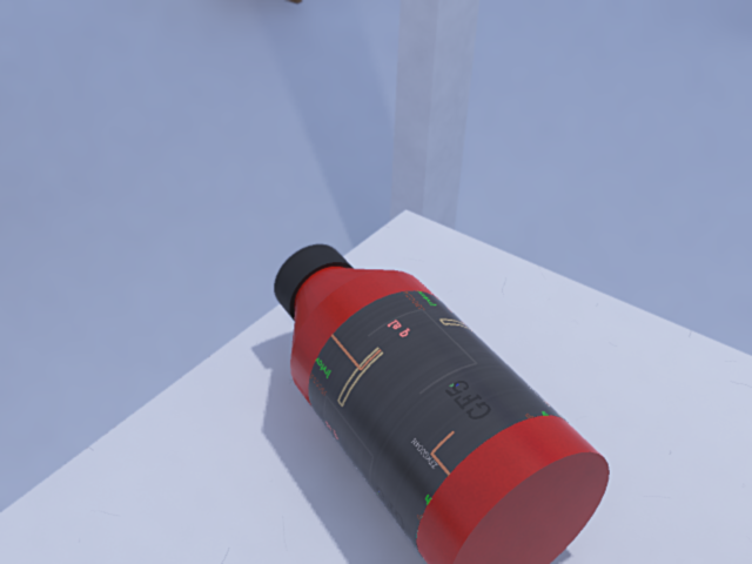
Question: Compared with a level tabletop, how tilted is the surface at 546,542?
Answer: around 90°

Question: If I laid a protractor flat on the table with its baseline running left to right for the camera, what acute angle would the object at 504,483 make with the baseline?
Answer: around 58°

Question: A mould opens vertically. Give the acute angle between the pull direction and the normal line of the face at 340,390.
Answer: around 64°

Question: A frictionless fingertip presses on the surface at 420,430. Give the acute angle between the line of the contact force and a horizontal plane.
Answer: around 49°

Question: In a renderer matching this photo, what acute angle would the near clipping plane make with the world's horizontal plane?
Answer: around 52°

